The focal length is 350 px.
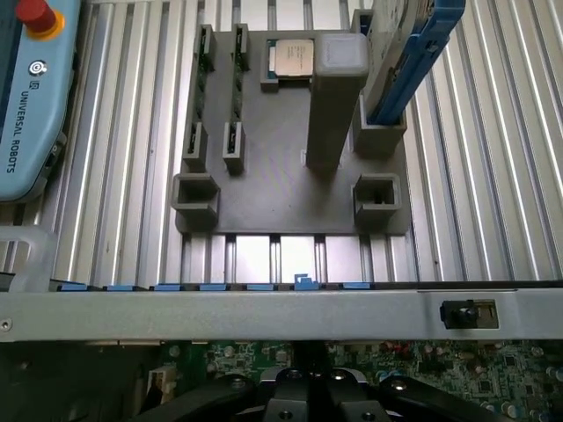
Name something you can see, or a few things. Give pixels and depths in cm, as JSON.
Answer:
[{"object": "grey parts fixture", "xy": [281, 189], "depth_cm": 31.4}, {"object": "CPU chip", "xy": [290, 61], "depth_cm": 33.5}, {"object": "teach pendant", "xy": [31, 98], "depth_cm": 30.9}]

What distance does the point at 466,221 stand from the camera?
305mm

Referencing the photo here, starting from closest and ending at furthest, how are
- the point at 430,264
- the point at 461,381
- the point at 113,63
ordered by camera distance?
the point at 461,381 < the point at 430,264 < the point at 113,63

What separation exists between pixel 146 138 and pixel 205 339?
0.890ft

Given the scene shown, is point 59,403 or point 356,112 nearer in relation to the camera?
point 59,403

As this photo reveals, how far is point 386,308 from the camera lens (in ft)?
0.40

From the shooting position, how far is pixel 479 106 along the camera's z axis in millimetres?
341

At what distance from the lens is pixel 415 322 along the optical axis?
0.12m

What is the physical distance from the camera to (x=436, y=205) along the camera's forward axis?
0.31 m

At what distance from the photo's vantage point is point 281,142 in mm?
326

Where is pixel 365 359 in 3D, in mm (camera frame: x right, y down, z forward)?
(63, 107, 257)

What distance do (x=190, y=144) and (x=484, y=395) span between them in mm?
301

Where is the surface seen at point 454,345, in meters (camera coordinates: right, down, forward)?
(0.129, 0.098, 0.255)

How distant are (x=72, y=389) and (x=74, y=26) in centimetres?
33.7

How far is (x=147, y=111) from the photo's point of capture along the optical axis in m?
0.35

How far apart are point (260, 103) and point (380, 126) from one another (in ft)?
0.39

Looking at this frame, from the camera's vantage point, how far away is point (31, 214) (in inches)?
12.42

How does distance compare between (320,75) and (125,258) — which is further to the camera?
(125,258)
